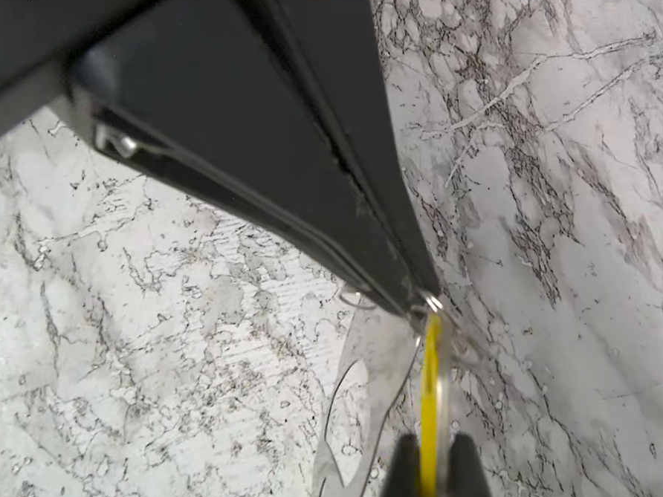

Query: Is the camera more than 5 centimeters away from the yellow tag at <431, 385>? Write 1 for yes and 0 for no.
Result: 1
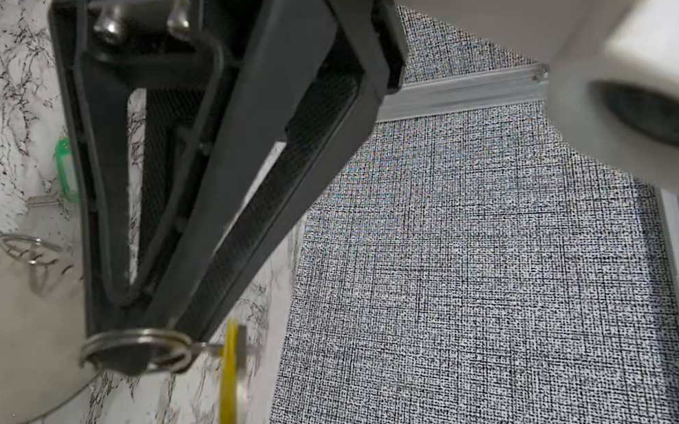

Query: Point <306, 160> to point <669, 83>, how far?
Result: about 6.8 centimeters
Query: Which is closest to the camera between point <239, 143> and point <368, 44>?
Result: point <239, 143>
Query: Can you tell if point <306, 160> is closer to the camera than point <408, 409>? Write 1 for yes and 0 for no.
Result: 1
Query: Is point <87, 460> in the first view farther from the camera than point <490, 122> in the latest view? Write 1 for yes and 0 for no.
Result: 0
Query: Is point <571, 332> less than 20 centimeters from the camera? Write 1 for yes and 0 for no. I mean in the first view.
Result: 0
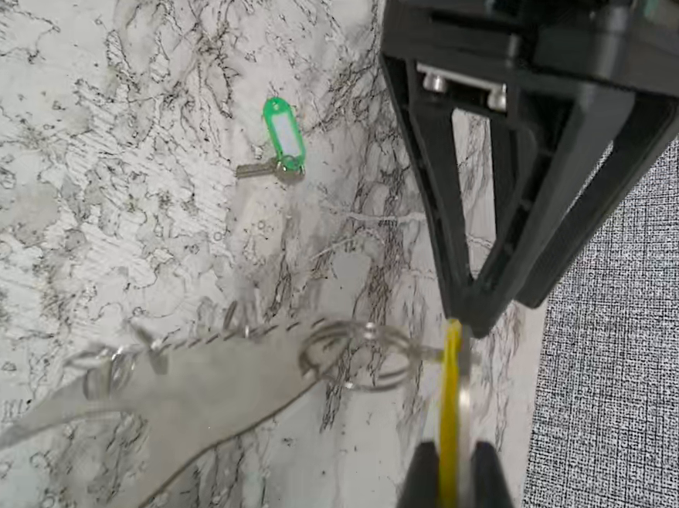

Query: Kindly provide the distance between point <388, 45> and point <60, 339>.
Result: about 23.5 centimeters
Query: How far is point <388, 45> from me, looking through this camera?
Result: about 13.2 centimeters
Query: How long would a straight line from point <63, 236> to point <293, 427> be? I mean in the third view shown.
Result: about 18.3 centimeters
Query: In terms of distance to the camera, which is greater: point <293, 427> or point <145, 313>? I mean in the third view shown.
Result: point <293, 427>
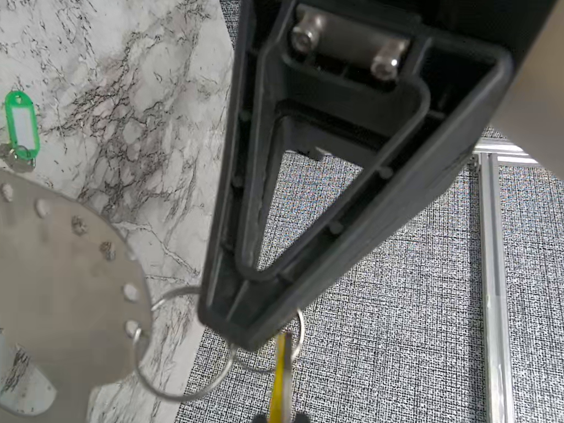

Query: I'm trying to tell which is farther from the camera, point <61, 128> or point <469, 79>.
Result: point <61, 128>
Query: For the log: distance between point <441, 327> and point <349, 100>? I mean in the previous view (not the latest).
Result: about 21.8 centimeters
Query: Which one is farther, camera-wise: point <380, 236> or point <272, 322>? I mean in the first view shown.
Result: point <272, 322>
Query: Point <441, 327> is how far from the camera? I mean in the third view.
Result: about 49.9 centimeters
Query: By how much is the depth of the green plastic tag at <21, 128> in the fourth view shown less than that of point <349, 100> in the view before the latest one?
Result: 12.7 centimeters
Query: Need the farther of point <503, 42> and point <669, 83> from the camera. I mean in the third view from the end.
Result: point <503, 42>
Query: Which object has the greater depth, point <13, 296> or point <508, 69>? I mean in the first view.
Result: point <508, 69>
